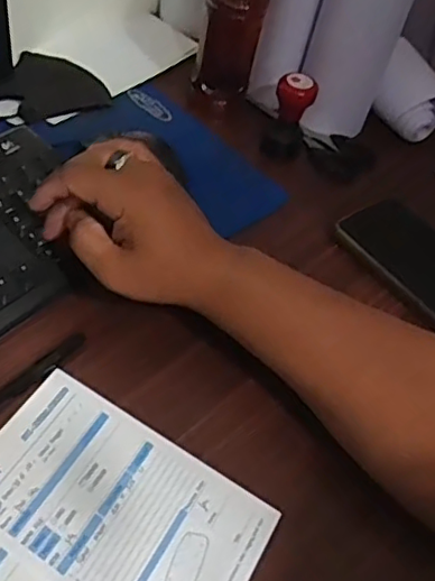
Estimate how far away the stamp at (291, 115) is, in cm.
59.9
